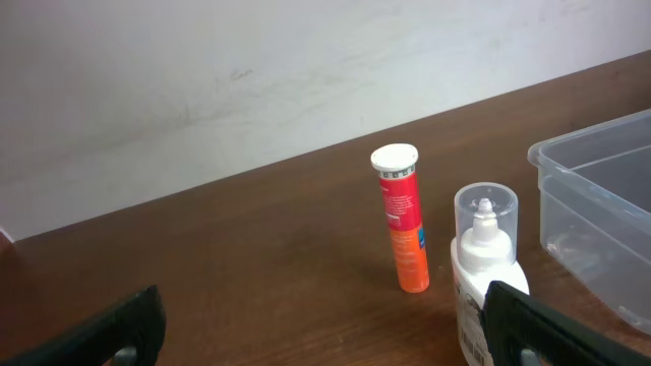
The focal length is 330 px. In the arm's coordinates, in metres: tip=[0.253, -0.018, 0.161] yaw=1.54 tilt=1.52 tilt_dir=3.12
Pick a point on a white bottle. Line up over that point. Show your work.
White bottle: at (482, 250)
Where the gripper would land: below the image
Offset right in the image: about 0.073 m
Offset up in the image: about 0.071 m
Image right, in the arm's axes = (cos(yaw), sin(yaw)) = (cos(1.54), sin(1.54)) = (0.031, 1.000)
Image up, in the arm's axes = (-sin(yaw), cos(yaw)) = (-1.000, 0.031)
Move = offset right * image right + offset up * image up = 0.073 * (0.031, 1.000) + 0.071 * (-1.000, 0.031) = (-0.069, 0.075) m
Target = tip + move = (0.253, -0.018) + (-0.069, 0.075) = (0.184, 0.057) m
Length of the move = sqrt((-0.069)^2 + 0.075^2) = 0.102 m
Lined up already (within 0.02 m)? 0.102 >= 0.02, so no
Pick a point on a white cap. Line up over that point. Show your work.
White cap: at (394, 157)
Where the gripper would land: below the image
Offset right in the image: about 0.042 m
Offset up in the image: about 0.153 m
Image right, in the arm's axes = (cos(yaw), sin(yaw)) = (cos(1.54), sin(1.54)) = (0.031, 1.000)
Image up, in the arm's axes = (-sin(yaw), cos(yaw)) = (-1.000, 0.031)
Move = offset right * image right + offset up * image up = 0.042 * (0.031, 1.000) + 0.153 * (-1.000, 0.031) = (-0.152, 0.047) m
Target = tip + move = (0.253, -0.018) + (-0.152, 0.047) = (0.101, 0.029) m
Length of the move = sqrt((-0.152)^2 + 0.047^2) = 0.159 m
Lined up already (within 0.02 m)? 0.159 >= 0.02, so no
